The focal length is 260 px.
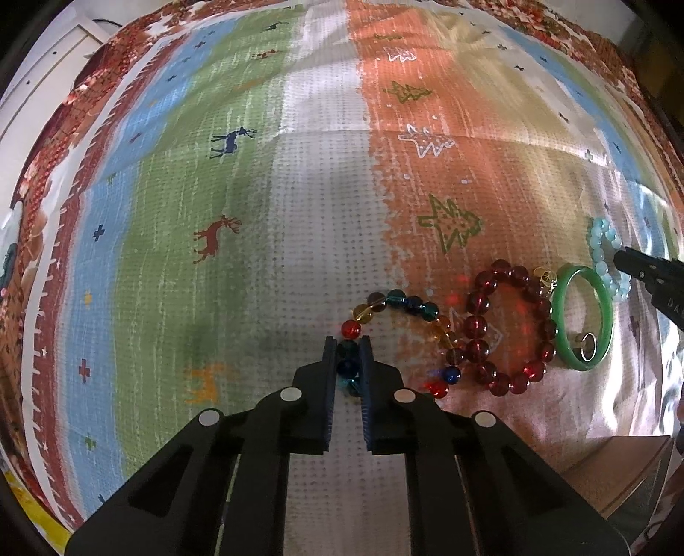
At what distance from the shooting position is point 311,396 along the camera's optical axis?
76mm

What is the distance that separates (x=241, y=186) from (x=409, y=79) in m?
0.180

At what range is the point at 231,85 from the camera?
0.183 metres

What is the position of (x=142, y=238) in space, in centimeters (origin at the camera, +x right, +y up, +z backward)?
(-14.4, 3.1, -14.2)

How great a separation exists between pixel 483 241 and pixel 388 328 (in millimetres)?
78

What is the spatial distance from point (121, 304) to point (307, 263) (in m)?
0.136

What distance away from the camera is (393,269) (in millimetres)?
135

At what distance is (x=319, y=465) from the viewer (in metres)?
0.105

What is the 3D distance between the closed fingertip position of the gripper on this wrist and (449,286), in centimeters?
6.4

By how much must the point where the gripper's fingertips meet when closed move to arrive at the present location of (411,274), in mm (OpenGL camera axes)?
(34, 39, -4)

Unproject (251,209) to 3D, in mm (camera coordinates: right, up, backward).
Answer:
(-57, 43, -145)

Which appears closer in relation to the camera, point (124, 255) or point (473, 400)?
point (473, 400)

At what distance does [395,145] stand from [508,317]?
0.430ft

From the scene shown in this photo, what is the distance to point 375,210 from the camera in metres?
0.145

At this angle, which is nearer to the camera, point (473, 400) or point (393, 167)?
point (473, 400)

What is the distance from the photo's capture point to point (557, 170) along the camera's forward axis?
157 millimetres

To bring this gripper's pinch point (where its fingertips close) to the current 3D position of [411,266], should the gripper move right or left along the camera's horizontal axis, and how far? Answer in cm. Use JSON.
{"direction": "right", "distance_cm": 3.4}

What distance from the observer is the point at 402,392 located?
0.075 metres

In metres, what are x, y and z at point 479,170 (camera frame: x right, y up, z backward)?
(0.093, 0.078, -0.155)

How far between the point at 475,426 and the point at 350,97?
0.730 feet

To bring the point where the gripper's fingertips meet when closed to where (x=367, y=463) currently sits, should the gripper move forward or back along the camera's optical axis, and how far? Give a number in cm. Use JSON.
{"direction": "back", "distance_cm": 2.4}

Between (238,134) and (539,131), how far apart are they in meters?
0.265

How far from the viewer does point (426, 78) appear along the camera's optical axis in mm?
185

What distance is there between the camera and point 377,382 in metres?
0.083

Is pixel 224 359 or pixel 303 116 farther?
pixel 303 116
